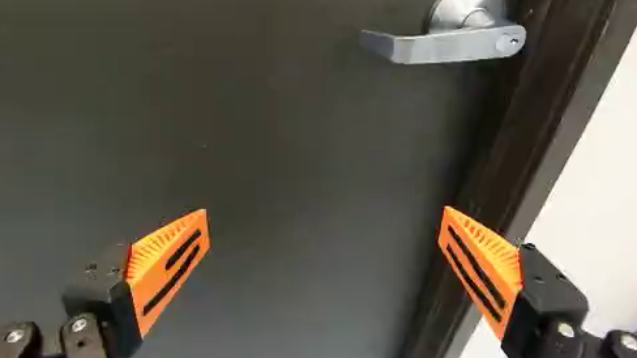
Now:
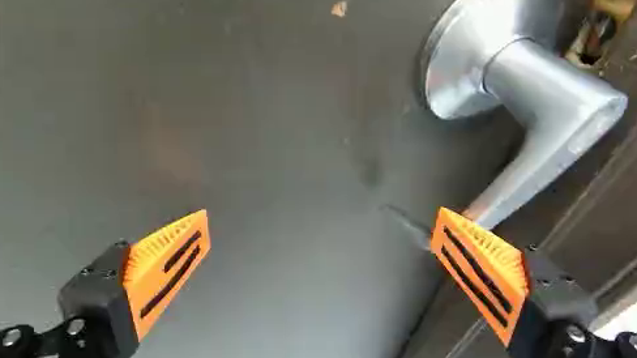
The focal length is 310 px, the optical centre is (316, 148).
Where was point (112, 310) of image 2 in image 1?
on the gripper
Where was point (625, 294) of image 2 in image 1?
[545, 155]
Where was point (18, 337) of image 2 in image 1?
on the gripper
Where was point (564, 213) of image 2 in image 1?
[509, 117]
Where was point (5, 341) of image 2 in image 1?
on the gripper
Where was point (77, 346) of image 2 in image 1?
on the gripper
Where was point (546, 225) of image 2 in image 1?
[501, 129]
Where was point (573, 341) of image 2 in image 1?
on the gripper
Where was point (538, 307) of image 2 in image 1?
on the gripper
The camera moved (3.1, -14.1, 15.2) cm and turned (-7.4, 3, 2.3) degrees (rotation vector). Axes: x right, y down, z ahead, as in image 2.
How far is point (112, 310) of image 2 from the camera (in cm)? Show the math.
Match in image 1: it moves with the camera, so can't triangulate
Estimated depth ≈ 11.0 cm
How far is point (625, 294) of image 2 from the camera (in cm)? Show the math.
Match in image 1: (545, 155)
Lens distortion: too large to triangulate
Estimated depth ≈ 19.5 cm
